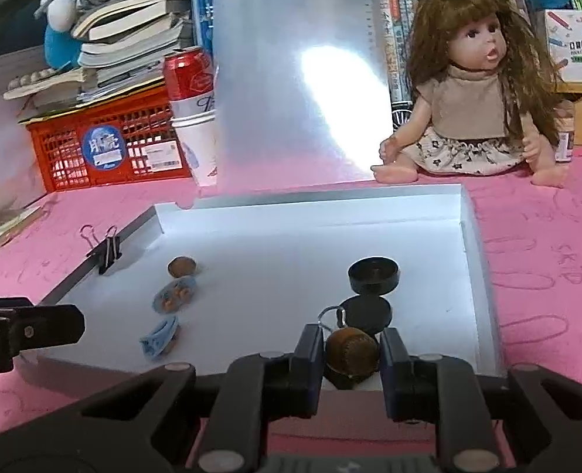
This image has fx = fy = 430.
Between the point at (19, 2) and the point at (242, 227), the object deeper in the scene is the point at (19, 2).
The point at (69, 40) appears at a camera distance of 66 cm.
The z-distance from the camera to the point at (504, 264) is 29 cm.
